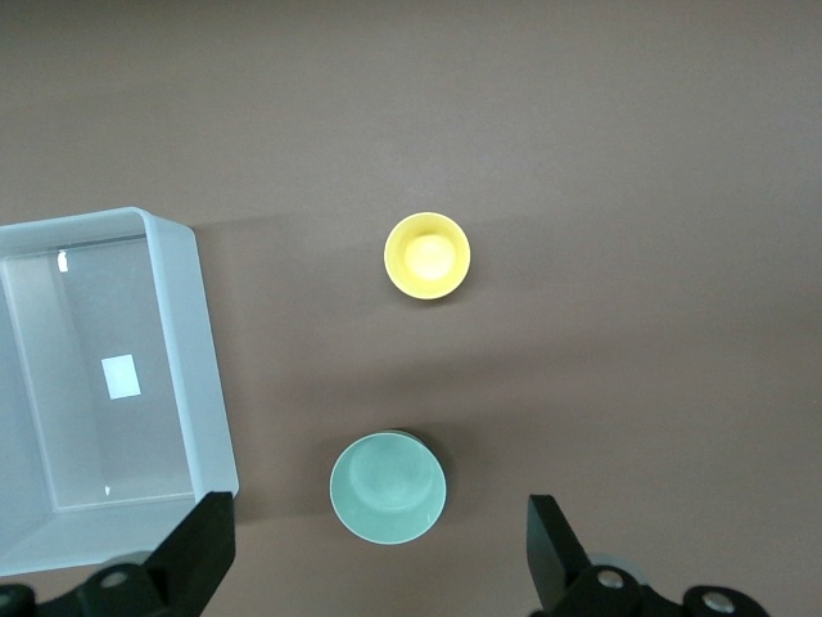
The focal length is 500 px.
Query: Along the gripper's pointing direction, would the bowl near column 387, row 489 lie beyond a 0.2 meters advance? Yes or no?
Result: Yes
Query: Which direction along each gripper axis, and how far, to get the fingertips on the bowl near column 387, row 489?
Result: Left 2.1 centimeters, down 16.6 centimeters, forward 37.6 centimeters
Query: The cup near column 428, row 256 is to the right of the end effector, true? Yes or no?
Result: Yes
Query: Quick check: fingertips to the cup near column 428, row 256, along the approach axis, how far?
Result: Approx. 34.6 centimeters
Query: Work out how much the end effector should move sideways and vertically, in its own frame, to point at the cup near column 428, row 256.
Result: Right 2.3 centimeters, up 9.0 centimeters
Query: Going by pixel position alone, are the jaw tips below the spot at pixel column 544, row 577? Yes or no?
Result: No
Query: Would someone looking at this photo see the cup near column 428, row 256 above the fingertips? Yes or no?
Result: Yes
